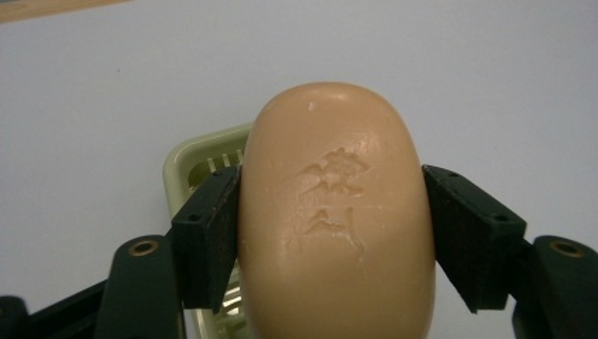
Camera-wise, the spot at pixel (507, 60) or the spot at pixel (385, 291), which is closer? spot at pixel (385, 291)
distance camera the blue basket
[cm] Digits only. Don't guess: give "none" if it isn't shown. none
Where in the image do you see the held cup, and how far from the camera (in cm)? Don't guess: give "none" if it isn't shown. none
Give a pixel on the pale green slatted soap dish, and its distance along the optical axis in cm. Don't guess: give "none" if it isn't shown. (205, 156), 17.6cm
